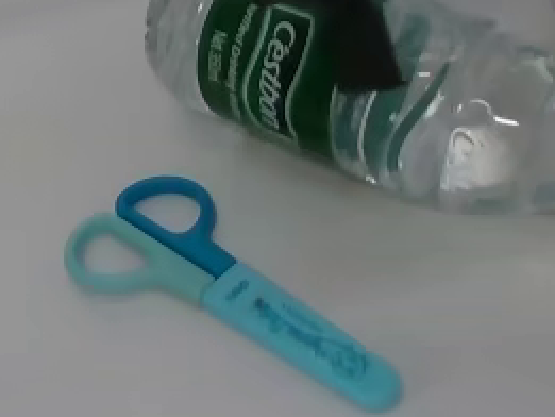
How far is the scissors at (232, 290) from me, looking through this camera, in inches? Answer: 15.3
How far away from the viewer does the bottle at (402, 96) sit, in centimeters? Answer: 37.8
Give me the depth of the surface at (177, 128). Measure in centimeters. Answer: 45.4
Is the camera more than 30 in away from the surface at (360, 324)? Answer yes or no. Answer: no
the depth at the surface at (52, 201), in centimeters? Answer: 43.8
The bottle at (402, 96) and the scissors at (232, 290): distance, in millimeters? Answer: 77
